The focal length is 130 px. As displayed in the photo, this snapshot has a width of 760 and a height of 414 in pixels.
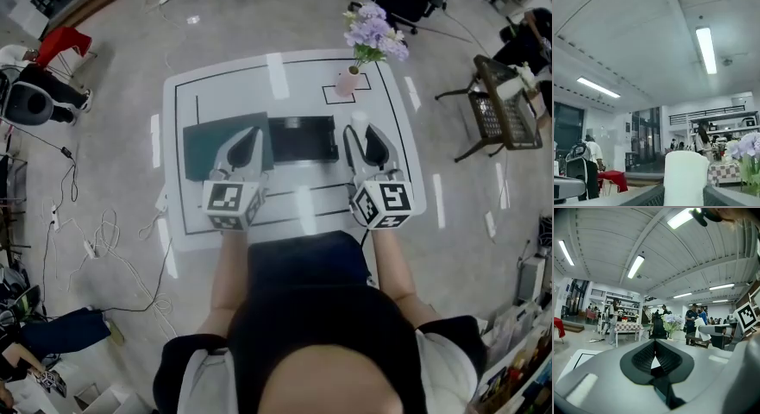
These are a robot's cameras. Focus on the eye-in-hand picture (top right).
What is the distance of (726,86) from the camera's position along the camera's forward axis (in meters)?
3.66

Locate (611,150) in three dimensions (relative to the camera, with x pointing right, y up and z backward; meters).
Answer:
(-1.719, -1.661, -4.469)

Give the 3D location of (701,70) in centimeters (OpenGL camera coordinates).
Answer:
(96.8, 74.2, -273.5)

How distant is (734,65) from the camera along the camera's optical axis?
2.67m

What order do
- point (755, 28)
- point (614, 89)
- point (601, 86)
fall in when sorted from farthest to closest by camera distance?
1. point (614, 89)
2. point (601, 86)
3. point (755, 28)

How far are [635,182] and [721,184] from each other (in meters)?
2.60

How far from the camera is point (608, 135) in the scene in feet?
15.05

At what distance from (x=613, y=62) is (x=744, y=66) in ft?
10.07

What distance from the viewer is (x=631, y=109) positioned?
5.02 m

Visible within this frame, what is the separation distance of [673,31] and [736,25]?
106.4 cm

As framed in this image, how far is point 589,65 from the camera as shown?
267.9 cm

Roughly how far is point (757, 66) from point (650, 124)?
4198 mm

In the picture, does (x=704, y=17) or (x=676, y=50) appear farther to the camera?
(x=676, y=50)

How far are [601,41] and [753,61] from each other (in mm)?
3220

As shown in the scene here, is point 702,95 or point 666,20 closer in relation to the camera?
point 666,20

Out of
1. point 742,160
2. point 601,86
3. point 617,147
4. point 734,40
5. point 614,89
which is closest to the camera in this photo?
point 742,160

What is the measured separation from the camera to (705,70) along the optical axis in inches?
113.98

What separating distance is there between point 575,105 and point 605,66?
2.39 metres

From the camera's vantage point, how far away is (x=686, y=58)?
266.1 cm

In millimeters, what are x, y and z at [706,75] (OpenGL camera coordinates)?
(1268, 764, -3178)

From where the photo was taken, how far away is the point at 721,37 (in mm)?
2033

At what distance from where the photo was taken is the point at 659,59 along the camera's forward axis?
273.5 centimetres

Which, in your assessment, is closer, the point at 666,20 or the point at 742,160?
the point at 742,160
